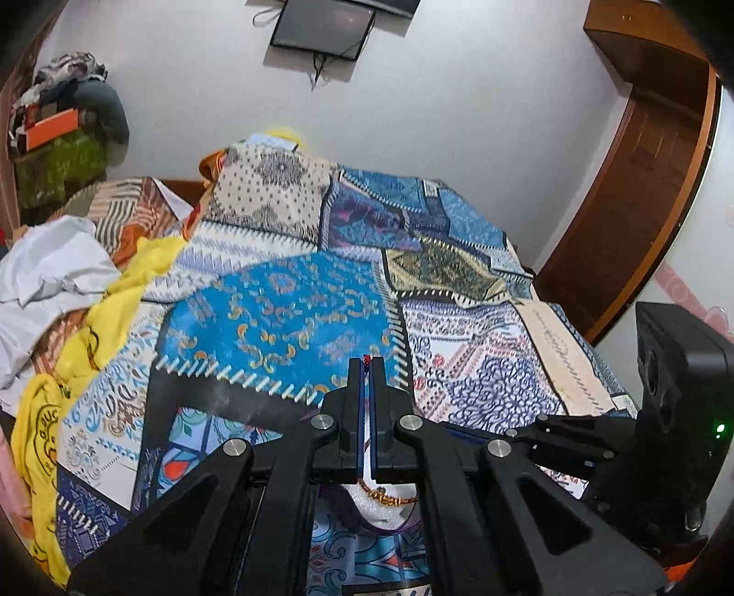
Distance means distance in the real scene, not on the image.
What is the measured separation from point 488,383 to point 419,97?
141.0 cm

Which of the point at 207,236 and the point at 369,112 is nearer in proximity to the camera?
the point at 207,236

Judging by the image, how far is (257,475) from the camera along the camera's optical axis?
0.197ft

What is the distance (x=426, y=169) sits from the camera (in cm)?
143.5

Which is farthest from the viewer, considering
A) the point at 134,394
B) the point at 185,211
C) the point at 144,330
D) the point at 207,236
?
the point at 185,211

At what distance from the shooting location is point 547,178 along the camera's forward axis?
156.3 cm

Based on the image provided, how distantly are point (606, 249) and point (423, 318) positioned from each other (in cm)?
192.0

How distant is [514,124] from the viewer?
4.203 ft

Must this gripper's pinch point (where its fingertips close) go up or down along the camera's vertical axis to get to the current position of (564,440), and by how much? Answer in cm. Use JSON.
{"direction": "down", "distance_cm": 4.4}

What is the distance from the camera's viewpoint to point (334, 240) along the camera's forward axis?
1.731 feet

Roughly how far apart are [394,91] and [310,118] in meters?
0.427

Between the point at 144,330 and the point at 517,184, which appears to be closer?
the point at 144,330

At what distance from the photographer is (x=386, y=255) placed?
1.486 feet

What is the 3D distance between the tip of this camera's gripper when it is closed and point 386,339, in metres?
0.145

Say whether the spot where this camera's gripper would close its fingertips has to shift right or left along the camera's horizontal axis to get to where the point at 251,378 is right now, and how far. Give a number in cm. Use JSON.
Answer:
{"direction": "left", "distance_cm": 8.7}

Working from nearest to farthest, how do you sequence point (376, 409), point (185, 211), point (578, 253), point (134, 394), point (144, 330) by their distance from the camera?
point (376, 409) → point (134, 394) → point (144, 330) → point (185, 211) → point (578, 253)

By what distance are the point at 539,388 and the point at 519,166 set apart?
174.2 centimetres

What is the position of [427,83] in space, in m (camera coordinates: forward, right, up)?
(1.088, 0.294, 1.059)

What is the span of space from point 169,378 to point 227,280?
0.110 metres

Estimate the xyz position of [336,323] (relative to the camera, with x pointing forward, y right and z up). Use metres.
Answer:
(0.272, -0.031, -0.027)

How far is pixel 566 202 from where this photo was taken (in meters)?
1.732

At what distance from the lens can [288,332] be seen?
24.4 centimetres

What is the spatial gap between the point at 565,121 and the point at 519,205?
73.9cm

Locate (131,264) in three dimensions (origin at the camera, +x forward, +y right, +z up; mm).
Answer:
(345, -395, 52)

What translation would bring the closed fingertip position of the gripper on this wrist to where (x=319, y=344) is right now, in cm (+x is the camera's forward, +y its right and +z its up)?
(12.1, -4.5, -1.0)

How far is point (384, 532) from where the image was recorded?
0.396 ft

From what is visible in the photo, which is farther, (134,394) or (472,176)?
(472,176)
